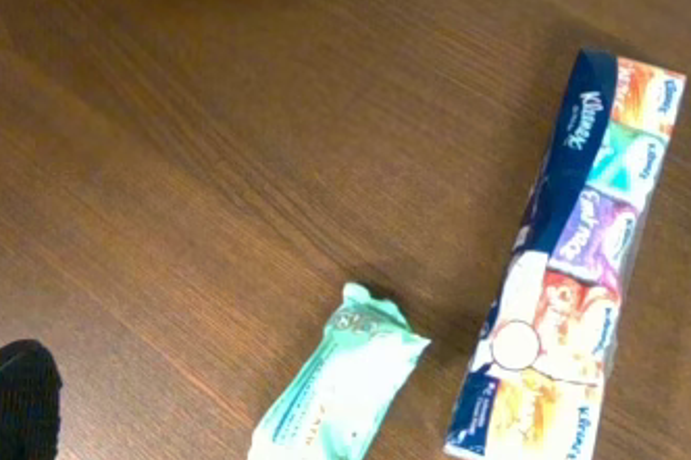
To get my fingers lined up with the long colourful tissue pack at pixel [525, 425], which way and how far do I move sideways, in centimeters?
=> 4.6 centimeters to the right.
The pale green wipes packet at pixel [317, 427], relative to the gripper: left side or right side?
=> Left.
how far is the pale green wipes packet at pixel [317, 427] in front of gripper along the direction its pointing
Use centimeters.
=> About 19.3 centimeters.
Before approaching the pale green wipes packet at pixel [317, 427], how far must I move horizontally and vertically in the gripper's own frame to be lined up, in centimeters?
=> 6.6 centimeters to the left; 23.4 centimeters down.
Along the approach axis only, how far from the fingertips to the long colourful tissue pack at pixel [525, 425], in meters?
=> About 0.178 meters.
